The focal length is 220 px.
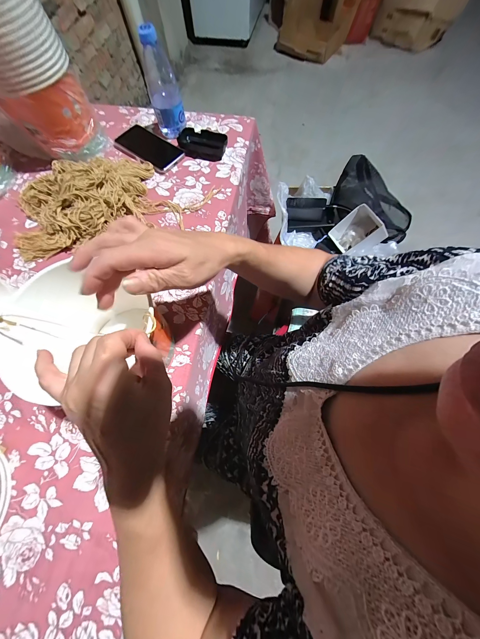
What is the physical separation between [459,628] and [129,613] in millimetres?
227

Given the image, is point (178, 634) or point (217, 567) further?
point (217, 567)

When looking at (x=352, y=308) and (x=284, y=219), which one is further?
(x=284, y=219)

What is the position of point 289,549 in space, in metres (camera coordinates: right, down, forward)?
(0.041, 0.191, 0.182)

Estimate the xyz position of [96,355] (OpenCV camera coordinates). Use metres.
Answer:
(-0.111, 0.028, 0.170)

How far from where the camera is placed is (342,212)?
0.727 metres

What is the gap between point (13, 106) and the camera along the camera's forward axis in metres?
0.410

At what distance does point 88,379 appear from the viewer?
6.18 inches

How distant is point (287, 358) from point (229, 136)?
1.876ft

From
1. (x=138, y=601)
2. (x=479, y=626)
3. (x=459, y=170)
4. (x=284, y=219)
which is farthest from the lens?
(x=459, y=170)

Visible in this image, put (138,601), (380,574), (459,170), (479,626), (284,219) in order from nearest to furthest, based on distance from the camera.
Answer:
1. (479,626)
2. (380,574)
3. (138,601)
4. (284,219)
5. (459,170)

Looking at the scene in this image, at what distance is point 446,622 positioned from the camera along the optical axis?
0.107 metres

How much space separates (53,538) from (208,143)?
75.2cm

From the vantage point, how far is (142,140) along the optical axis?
0.552 meters

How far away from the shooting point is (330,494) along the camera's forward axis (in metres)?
0.170

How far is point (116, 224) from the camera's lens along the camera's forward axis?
23.3 cm

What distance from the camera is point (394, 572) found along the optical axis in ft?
0.415

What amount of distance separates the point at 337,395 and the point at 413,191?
68.91 inches

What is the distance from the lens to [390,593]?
12.3 centimetres

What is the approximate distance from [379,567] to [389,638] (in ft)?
0.083

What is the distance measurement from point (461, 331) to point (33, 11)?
743 millimetres

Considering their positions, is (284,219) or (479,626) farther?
(284,219)

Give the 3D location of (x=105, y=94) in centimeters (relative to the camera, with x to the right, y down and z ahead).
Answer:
(-92.8, -154.8, 151.7)
